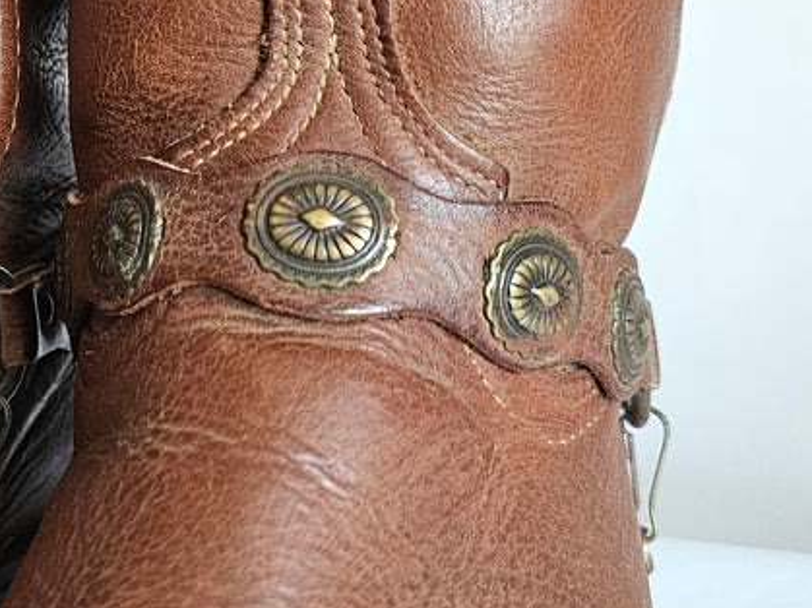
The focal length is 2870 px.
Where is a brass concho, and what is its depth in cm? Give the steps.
Pixel: (322, 223)
Opposite edges: (243, 227), (396, 227)
Apparent span = 396 - 243 = 153 px
Actual span: about 2.4 cm
Distance from the camera = focal length * actual span / apparent span = 2870 * 2.4 / 153 = 45.0 cm
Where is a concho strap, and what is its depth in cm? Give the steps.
Pixel: (359, 198)
Opposite edges: (187, 138), (652, 324)
Apparent span = sqrt((652 - 187)^2 + (324 - 138)^2) = 501 px
Actual span: about 8.0 cm
Distance from the camera = focal length * actual span / apparent span = 2870 * 8.0 / 501 = 45.8 cm
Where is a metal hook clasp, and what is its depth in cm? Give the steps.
Pixel: (655, 477)
Opposite edges: (648, 403), (648, 570)
Apparent span = 570 - 403 = 167 px
Actual span: about 3.1 cm
Distance from the camera = focal length * actual span / apparent span = 2870 * 3.1 / 167 = 53.3 cm
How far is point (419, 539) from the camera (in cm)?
44.5
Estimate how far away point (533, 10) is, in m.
0.461
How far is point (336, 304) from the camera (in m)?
0.450
